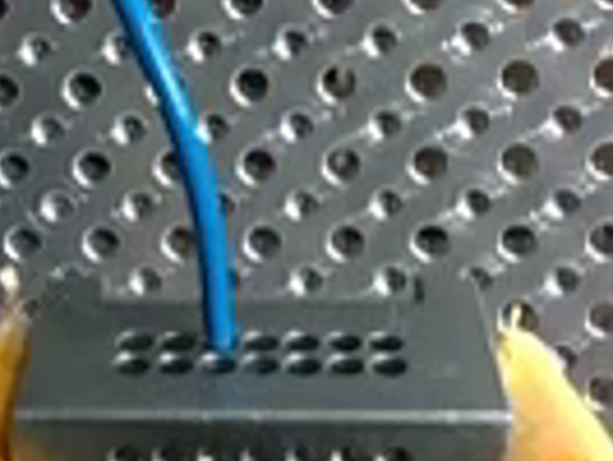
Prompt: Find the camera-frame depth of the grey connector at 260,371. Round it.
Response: 12 cm

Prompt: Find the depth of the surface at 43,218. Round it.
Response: 34 cm

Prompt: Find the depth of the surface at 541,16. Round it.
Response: 30 cm

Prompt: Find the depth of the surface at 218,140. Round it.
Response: 32 cm

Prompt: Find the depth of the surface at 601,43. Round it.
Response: 30 cm

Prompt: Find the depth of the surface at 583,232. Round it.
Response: 32 cm

